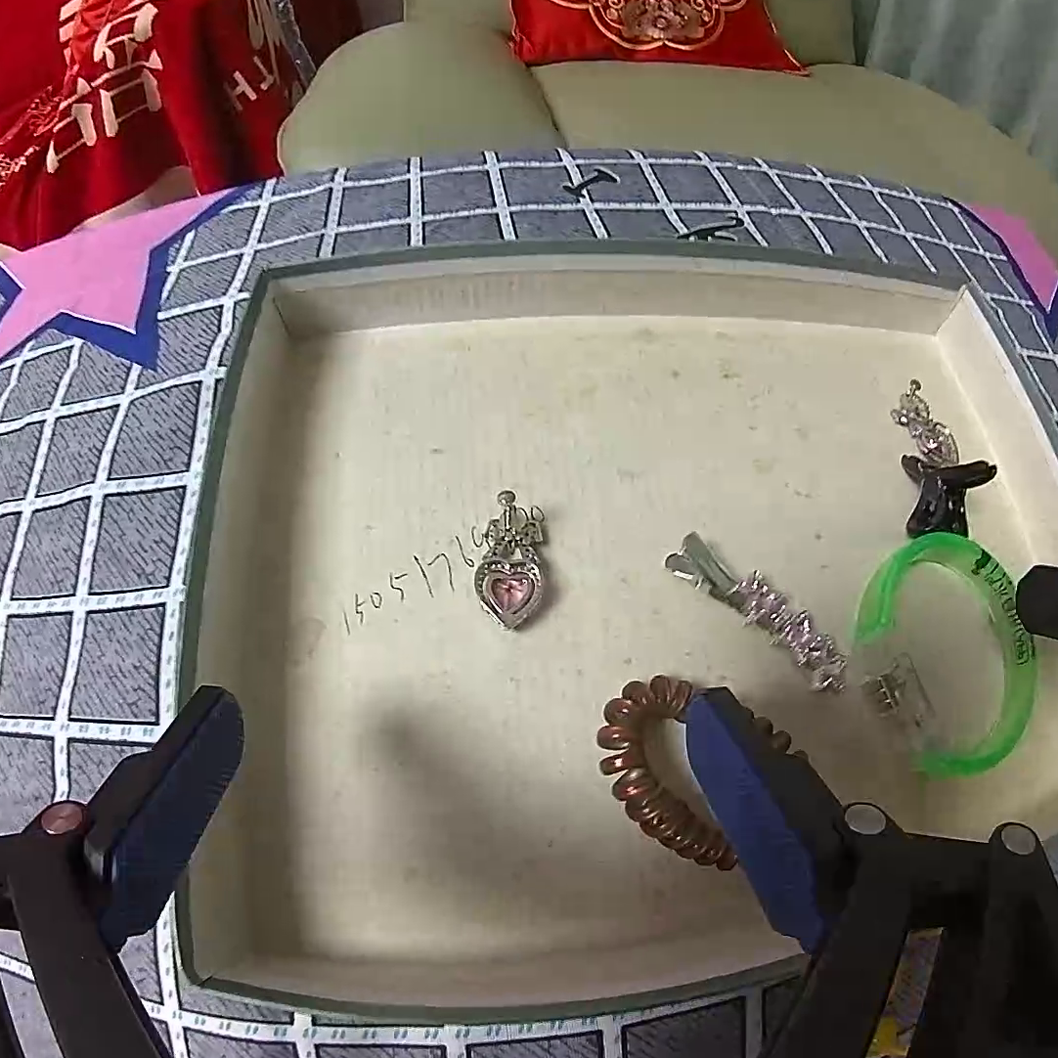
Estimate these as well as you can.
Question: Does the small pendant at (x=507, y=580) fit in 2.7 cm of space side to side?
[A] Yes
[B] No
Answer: A

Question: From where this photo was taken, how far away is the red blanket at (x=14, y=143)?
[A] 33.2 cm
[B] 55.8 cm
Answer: B

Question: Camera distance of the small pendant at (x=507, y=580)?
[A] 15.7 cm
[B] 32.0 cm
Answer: A

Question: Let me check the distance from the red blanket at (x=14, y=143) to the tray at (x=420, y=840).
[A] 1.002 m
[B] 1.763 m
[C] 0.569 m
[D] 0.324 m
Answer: A

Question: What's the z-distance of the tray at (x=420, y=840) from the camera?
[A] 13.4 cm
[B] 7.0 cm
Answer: A

